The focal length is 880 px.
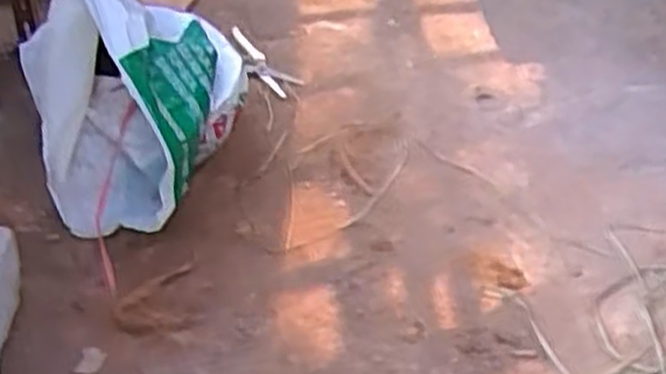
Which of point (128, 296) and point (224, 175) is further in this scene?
point (224, 175)

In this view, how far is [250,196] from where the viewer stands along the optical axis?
1130 mm

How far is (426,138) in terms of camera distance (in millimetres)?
1253

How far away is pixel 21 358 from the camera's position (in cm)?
89.4

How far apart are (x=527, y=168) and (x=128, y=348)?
0.61 m

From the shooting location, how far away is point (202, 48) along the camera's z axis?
1007 millimetres

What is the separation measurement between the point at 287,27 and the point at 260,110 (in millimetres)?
243

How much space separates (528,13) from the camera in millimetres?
1532

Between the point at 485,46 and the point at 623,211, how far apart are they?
0.41m

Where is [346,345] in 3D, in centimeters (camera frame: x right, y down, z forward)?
(1.5, 17.6, 97.6)

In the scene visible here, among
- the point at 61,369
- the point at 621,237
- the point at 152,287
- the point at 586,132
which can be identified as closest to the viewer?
the point at 61,369

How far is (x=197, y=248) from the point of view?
41.17 inches

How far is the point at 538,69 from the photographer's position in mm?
1415

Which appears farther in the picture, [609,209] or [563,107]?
[563,107]

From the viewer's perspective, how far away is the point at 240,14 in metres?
1.46

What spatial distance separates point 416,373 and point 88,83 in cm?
51.8

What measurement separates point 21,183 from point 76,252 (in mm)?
130

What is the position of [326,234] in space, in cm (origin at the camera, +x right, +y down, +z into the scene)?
(-0.9, 6.0, 109.5)

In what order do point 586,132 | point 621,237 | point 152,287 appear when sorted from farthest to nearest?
point 586,132 → point 621,237 → point 152,287

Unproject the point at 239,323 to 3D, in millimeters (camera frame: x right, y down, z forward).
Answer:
(-105, 154, 986)

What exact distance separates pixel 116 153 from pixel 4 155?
0.20 meters

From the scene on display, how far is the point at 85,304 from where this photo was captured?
96.3 cm

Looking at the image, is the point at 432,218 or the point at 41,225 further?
the point at 432,218
